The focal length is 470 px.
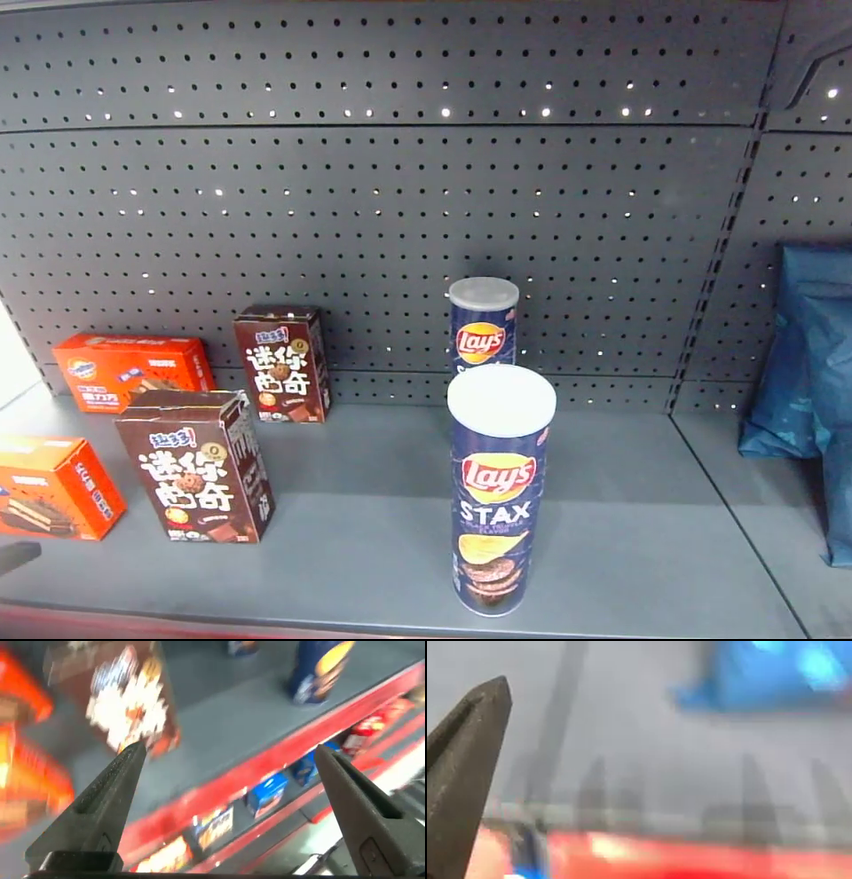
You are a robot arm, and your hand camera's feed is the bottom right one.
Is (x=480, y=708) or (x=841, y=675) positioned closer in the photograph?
(x=480, y=708)

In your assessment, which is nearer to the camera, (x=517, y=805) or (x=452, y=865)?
(x=452, y=865)

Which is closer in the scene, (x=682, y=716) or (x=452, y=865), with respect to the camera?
(x=452, y=865)

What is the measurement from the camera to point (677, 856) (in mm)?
207

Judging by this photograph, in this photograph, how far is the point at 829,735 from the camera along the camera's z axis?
0.233 m

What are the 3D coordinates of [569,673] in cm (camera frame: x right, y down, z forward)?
(-3.9, -4.9, 25.6)

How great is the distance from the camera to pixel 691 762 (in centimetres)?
22.6

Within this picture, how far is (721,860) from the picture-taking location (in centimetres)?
20.6

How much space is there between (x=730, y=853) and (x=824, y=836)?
0.043m

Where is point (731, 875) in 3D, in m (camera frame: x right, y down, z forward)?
(0.041, 0.050, 0.207)

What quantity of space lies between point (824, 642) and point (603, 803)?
0.406ft

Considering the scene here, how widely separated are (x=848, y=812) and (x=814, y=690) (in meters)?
0.059

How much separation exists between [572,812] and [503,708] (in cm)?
10.1

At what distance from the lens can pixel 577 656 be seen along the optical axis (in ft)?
0.861

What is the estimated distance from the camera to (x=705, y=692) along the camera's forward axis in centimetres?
24.0

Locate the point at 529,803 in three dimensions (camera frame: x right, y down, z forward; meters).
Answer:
(-0.050, 0.019, 0.217)

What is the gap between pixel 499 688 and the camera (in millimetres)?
116

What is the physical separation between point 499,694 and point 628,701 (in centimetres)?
13.3

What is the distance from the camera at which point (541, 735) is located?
23.5cm

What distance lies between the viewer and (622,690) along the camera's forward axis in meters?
0.249

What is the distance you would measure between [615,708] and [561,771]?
0.147 feet
